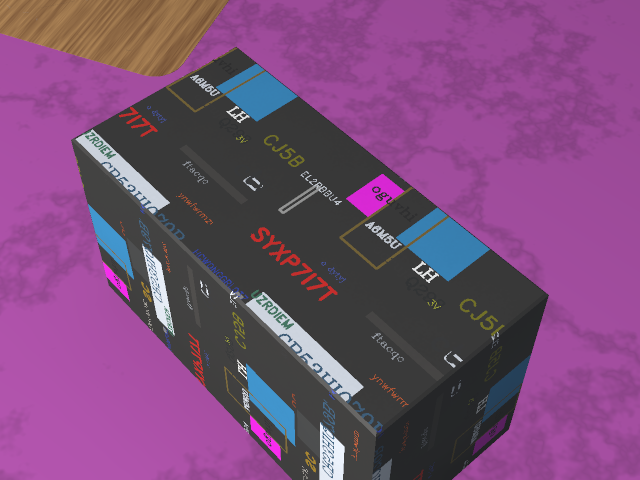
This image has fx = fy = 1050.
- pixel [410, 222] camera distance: 28cm
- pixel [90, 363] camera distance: 33cm
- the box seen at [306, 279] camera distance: 26cm
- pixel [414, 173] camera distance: 38cm
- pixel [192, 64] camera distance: 42cm
